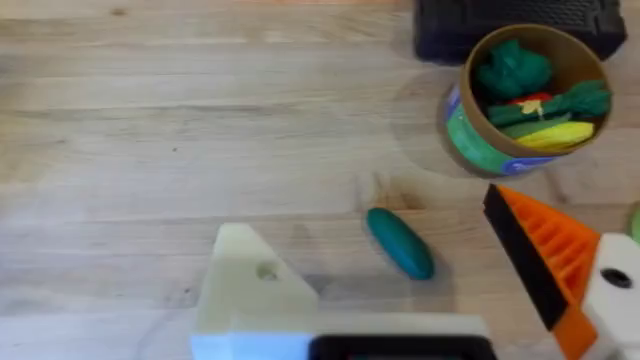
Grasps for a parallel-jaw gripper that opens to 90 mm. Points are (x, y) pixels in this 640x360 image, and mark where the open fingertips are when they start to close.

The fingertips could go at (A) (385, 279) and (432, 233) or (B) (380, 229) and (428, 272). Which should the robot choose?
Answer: A

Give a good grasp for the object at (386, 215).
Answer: [[378, 261], [416, 226]]

